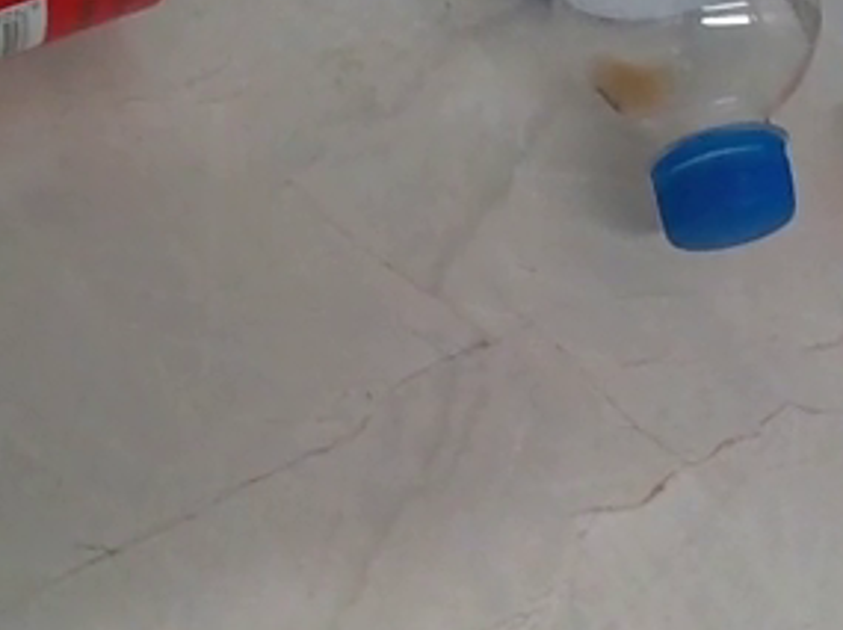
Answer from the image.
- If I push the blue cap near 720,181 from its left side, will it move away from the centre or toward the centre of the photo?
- Away from the centre.
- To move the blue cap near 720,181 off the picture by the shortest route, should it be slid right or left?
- Right.
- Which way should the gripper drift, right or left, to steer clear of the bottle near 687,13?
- Left.
